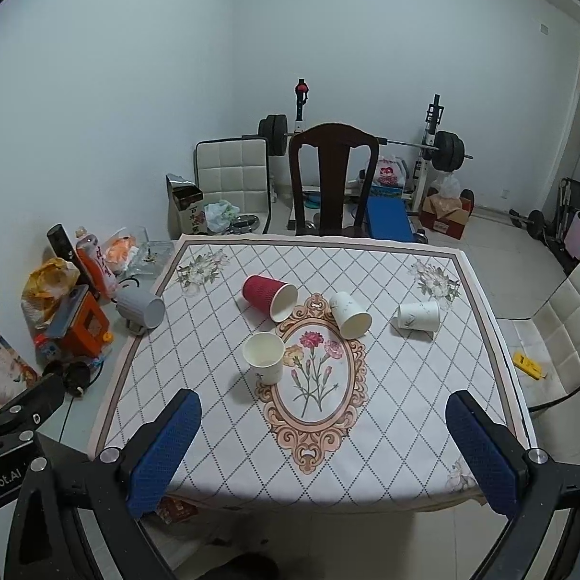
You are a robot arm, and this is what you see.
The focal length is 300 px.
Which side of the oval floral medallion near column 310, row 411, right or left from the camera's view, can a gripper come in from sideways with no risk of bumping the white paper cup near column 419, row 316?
Left.
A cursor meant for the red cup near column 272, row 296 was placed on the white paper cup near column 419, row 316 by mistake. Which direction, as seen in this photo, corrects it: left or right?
Left.
